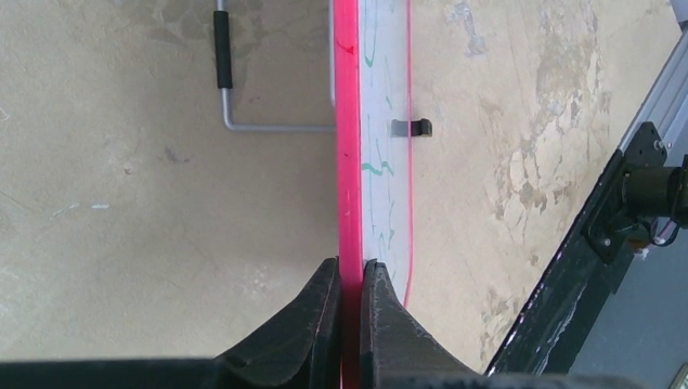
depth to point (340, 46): 119 mm
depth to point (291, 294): 369 mm
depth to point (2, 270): 282 mm
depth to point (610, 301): 574 mm
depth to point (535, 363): 509 mm
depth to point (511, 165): 485 mm
